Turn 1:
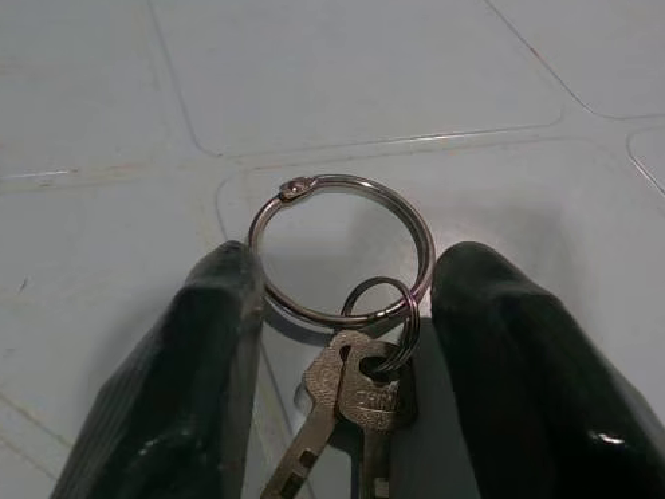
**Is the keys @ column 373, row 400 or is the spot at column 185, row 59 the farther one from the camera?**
the spot at column 185, row 59

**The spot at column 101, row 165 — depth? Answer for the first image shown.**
12.9 centimeters

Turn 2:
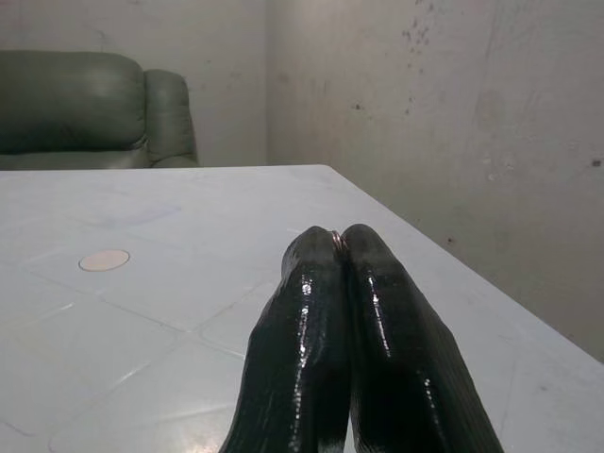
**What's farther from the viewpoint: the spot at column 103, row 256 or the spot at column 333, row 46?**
the spot at column 333, row 46

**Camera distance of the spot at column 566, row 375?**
27.6 centimeters

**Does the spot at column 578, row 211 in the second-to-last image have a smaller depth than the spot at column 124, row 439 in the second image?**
yes

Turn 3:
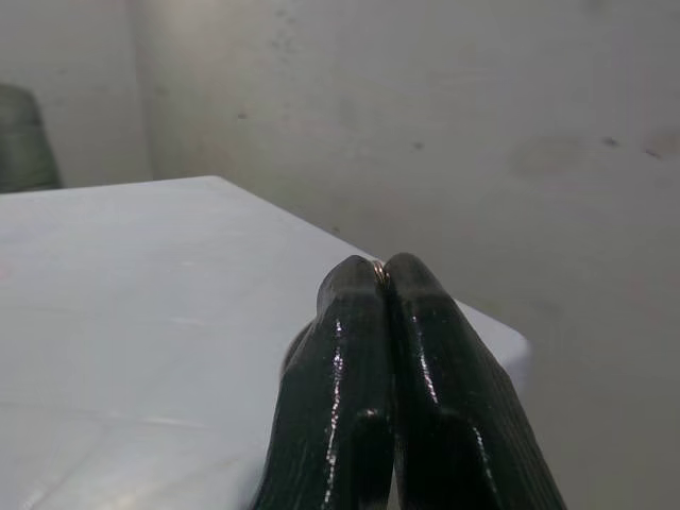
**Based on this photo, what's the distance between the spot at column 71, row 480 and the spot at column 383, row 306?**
23.3 centimeters

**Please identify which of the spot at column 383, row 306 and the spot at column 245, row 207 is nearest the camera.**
the spot at column 383, row 306

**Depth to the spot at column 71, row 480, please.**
22.1 centimeters

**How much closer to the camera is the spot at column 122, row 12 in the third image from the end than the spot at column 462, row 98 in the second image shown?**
44.0 centimeters

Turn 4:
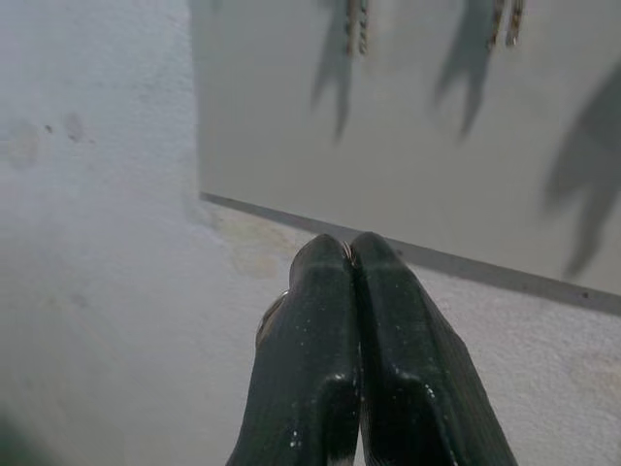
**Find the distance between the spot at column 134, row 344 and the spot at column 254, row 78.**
30.9 centimeters

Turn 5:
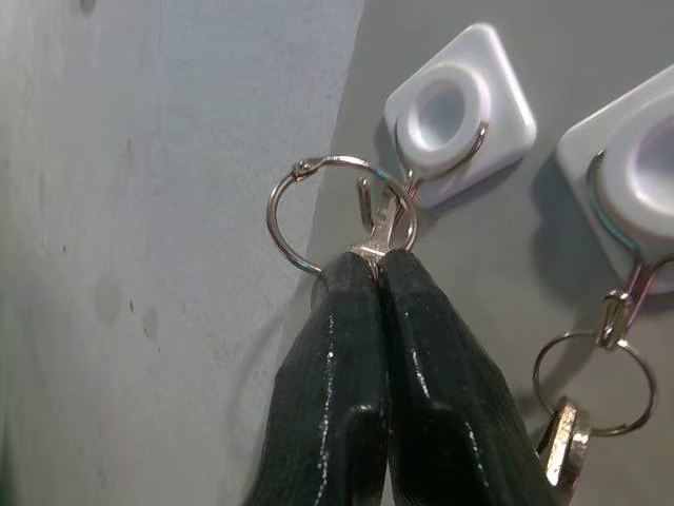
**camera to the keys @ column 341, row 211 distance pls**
16.8 centimeters

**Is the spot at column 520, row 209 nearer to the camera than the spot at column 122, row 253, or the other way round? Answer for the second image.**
the spot at column 122, row 253

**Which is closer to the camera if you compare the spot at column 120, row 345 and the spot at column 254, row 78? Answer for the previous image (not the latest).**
the spot at column 254, row 78

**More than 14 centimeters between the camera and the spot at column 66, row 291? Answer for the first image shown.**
no

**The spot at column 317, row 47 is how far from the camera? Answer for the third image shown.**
77.0 centimeters

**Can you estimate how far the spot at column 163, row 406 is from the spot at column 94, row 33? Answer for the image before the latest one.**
35.1 centimeters

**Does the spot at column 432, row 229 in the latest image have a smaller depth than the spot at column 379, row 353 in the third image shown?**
no

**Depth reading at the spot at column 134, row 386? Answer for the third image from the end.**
29.1 centimeters

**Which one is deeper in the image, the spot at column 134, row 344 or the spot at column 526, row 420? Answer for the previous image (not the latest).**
the spot at column 134, row 344

